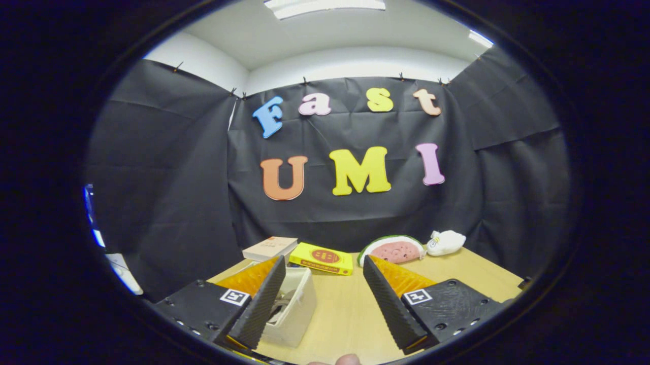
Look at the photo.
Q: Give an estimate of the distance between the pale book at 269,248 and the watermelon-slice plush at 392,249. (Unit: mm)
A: about 545 mm
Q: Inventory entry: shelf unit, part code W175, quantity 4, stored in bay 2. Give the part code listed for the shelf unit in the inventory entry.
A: The part code listed for the shelf unit is W175.
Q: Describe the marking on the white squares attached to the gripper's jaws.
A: Black-and-white fiducial-style patterns
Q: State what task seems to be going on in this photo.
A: A gripper is held open over a table of objects, apparently for a handling demonstration.
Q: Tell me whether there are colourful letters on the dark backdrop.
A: Yes, there are.
